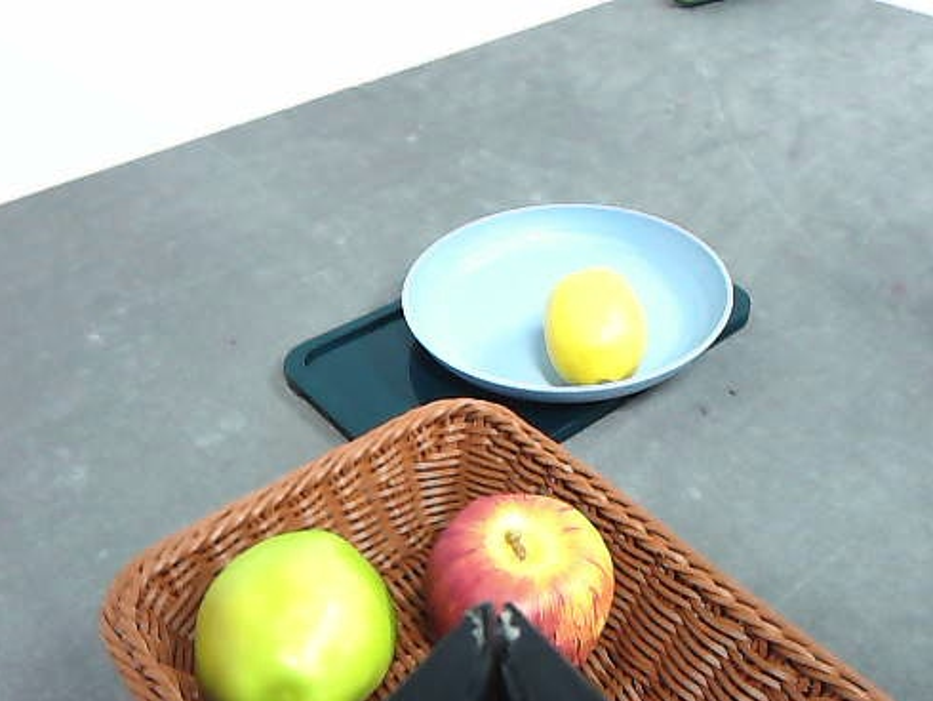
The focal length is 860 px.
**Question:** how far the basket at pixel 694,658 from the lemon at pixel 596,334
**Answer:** 19.5 cm

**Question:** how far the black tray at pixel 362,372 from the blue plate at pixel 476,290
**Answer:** 10.2 cm

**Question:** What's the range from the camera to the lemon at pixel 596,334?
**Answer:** 46.4 cm

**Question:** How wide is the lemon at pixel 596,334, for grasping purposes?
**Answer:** 5.7 cm

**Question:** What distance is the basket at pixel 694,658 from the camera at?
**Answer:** 33.5 cm

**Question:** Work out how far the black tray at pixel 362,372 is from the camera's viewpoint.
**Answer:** 52.4 cm

